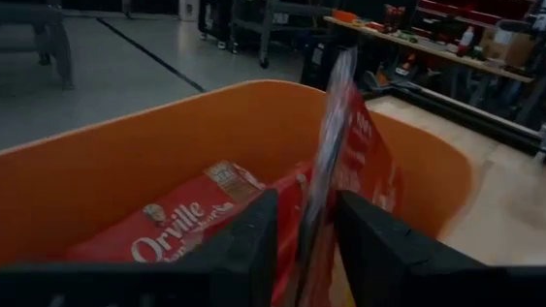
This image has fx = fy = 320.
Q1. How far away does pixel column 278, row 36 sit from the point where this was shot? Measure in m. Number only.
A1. 4.13

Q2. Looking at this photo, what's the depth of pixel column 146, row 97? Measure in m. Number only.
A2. 2.46

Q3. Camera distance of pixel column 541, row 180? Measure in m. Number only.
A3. 0.48

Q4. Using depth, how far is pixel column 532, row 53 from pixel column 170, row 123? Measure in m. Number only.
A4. 2.77

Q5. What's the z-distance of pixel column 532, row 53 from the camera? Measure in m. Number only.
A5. 2.12

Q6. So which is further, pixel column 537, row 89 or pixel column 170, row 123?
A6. pixel column 537, row 89

